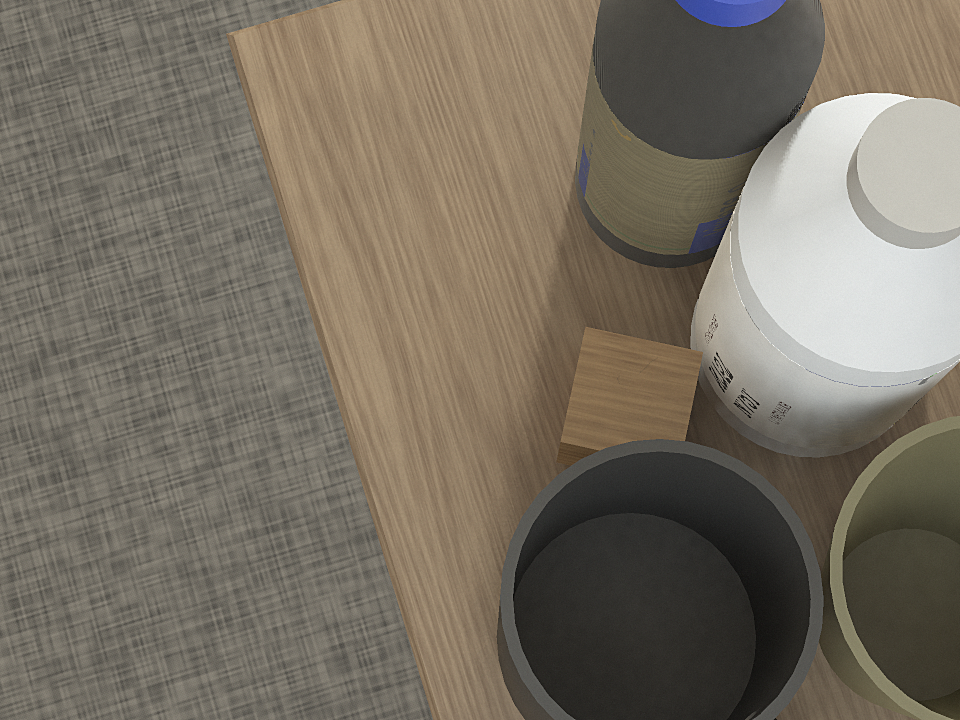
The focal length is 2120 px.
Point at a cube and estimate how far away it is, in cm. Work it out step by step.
Location: (627, 393)
Edge pixels: (571, 394), (688, 419)
Apparent size = sqrt((688 - 571)^2 + (419 - 394)^2) = 120 px
True size ≈ 3.2 cm
Distance = focal length * true size / apparent size = 2120 * 3.2 / 120 = 56.5 cm
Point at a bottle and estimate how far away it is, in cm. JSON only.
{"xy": [837, 277], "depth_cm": 47.8}
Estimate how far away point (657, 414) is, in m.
0.575
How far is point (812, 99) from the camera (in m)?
0.629
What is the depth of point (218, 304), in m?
1.420
